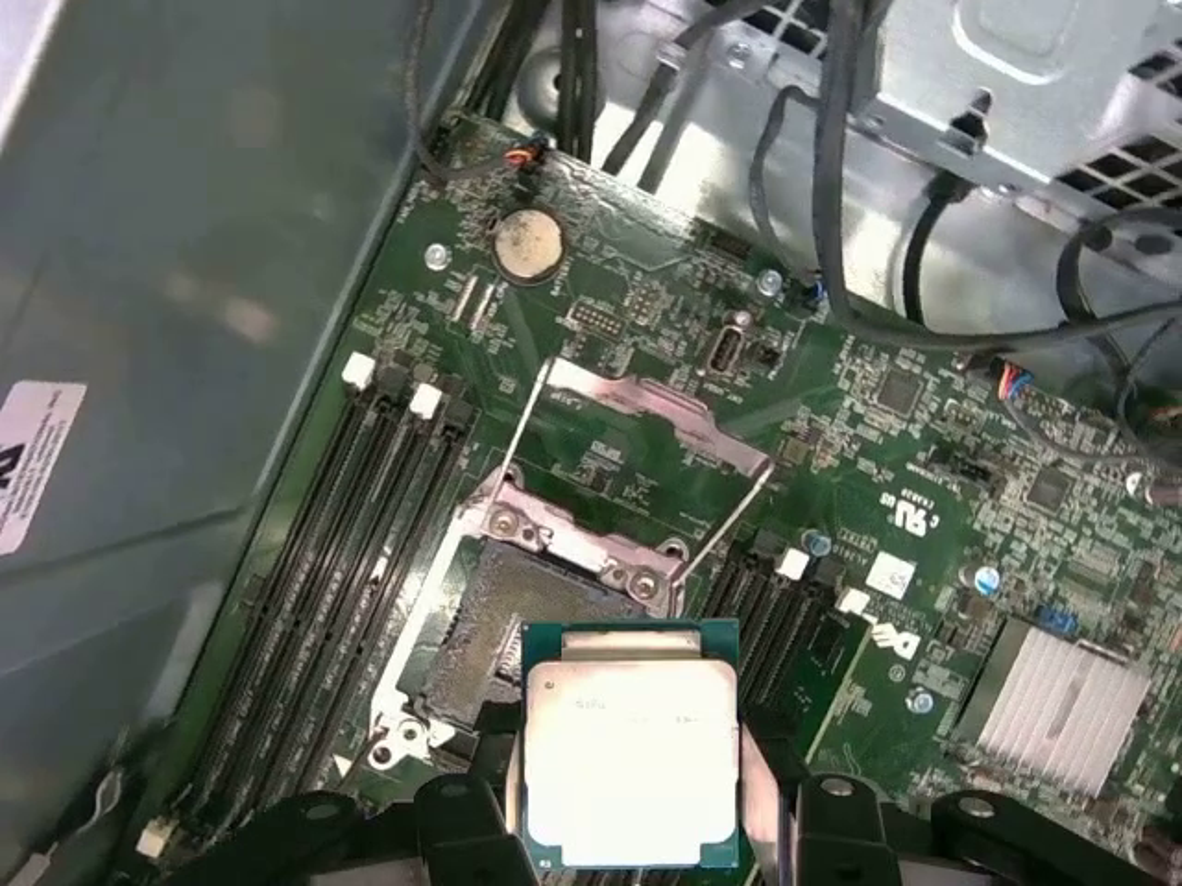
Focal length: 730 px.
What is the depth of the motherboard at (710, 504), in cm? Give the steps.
Actual size ≈ 27.8 cm
Edge pixels: (266, 510), (1140, 500)
Size in pixels = √((1140 - 266)² + (510 - 500)²) = 874 px
Distance from the camera = focal length × actual size / size in pixels = 730 × 27.8 / 874 = 23.2 cm
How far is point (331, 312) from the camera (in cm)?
21.3
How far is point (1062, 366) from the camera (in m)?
0.242
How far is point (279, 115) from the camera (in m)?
0.139
